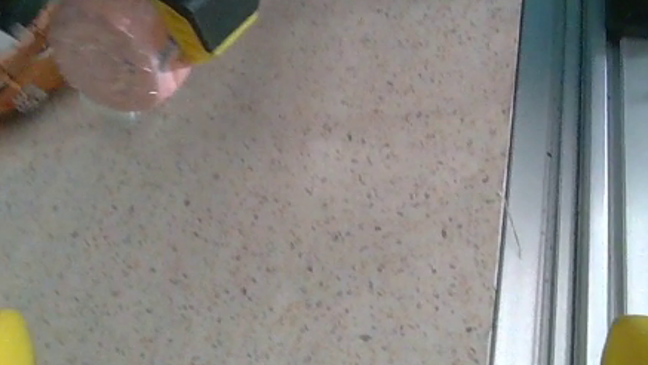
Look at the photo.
Input: Mirror this picture across its horizontal midline: is the aluminium rail at <573, 149> now left or right of centre?
A) right
B) left
Output: A) right
Input: For a narrow frame that holds only half the photo, right or left, which half should go in so the aluminium rail at <573, 149> is excluded?
A) right
B) left
Output: B) left
